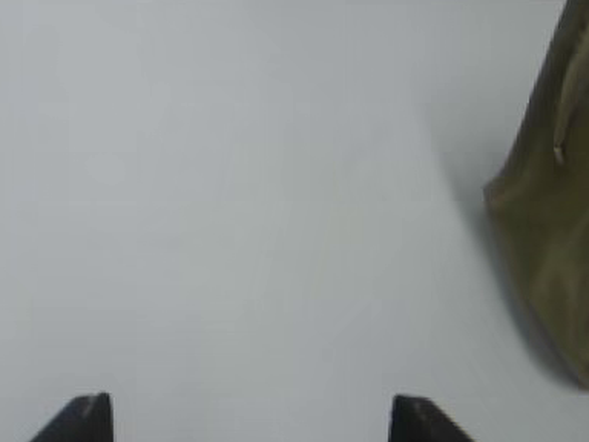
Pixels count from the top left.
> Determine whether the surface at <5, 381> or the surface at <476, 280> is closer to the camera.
The surface at <5, 381>.
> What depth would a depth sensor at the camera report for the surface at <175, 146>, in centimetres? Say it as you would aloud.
Fifty-six centimetres.
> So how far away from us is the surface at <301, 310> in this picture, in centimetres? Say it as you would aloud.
Forty-six centimetres.
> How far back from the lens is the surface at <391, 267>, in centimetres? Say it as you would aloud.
Fifty centimetres.
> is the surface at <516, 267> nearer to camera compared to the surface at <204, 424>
No.
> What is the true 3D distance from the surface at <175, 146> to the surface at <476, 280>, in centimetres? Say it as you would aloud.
Twenty-three centimetres.
